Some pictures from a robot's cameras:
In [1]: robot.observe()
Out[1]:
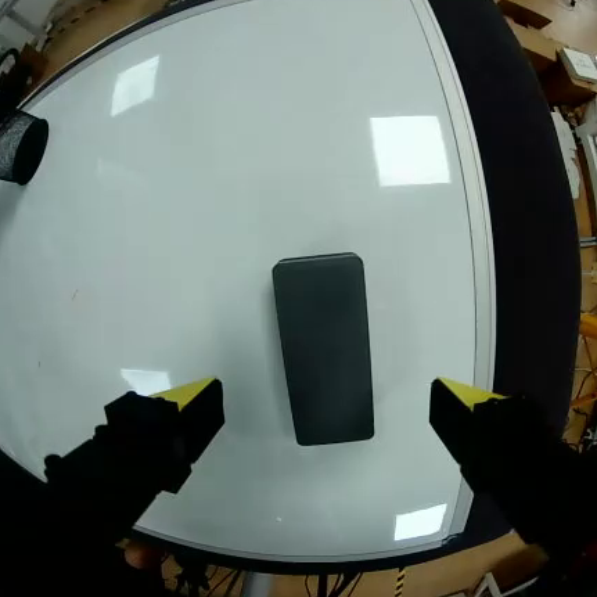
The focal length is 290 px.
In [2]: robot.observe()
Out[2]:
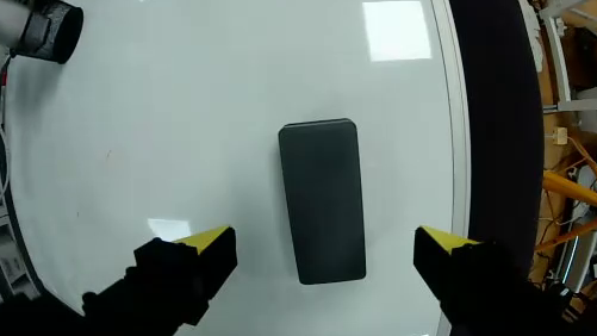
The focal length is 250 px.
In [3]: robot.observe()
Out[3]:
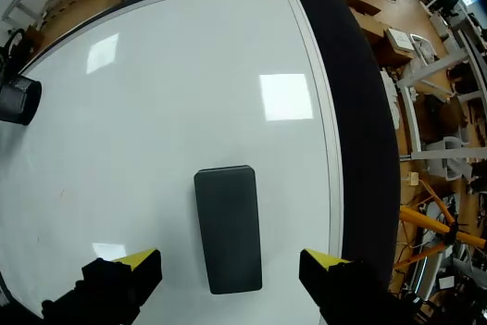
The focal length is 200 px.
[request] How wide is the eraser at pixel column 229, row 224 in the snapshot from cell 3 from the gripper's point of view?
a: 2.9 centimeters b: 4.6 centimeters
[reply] b: 4.6 centimeters
